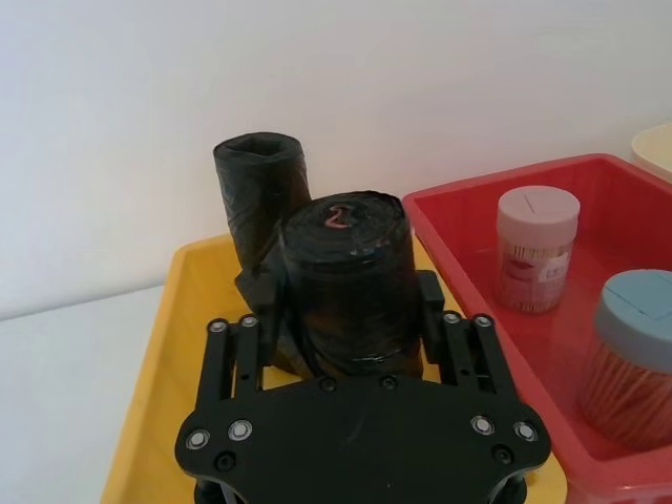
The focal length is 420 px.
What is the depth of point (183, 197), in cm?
37.6
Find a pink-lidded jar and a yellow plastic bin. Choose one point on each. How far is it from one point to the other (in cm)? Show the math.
Pink-lidded jar: at (538, 215), depth ≈ 26.6 cm
Yellow plastic bin: at (200, 294), depth ≈ 34.4 cm
Gap across the image ≈ 25.1 cm
Depth gap = 34.4 - 26.6 = 7.8 cm
Total distance = sqrt(gap across the image^2 + depth gap^2) = sqrt(25.1^2 + 7.8^2) = 26.3 cm
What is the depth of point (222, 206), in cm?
38.6
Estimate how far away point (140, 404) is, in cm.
21.9
